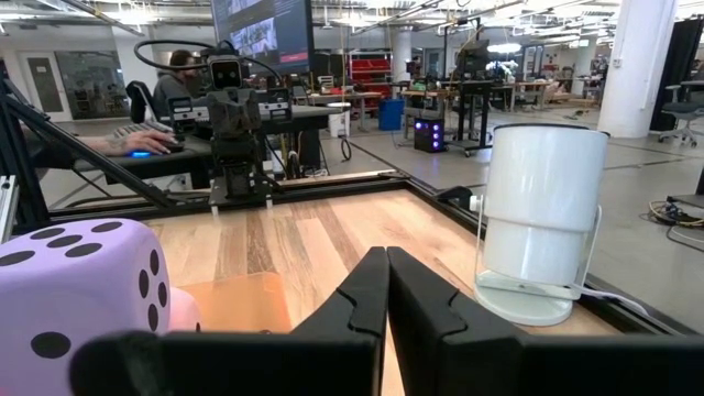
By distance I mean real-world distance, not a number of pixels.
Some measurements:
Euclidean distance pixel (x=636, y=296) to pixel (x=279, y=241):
206 cm
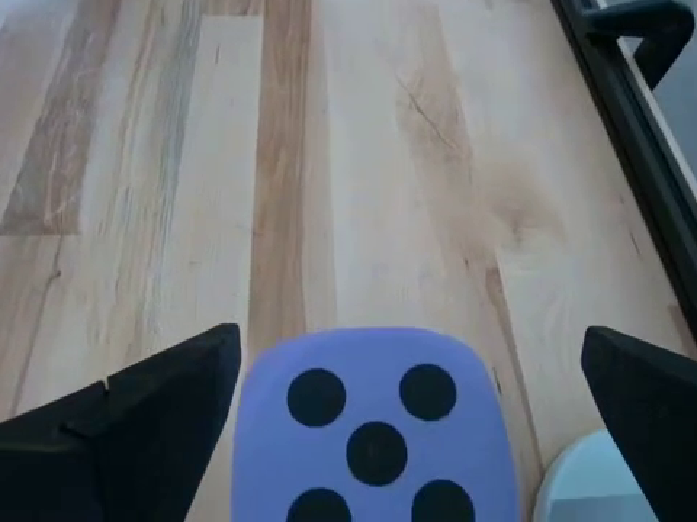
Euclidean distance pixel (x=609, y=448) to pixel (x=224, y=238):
21 cm
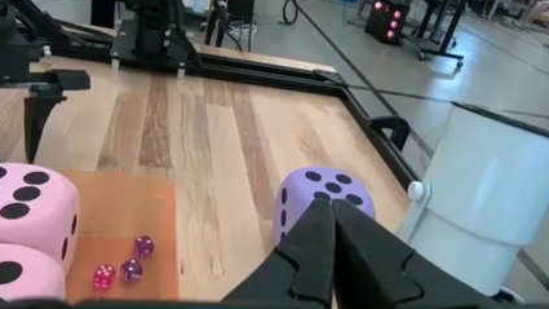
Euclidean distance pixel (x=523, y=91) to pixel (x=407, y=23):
157 cm
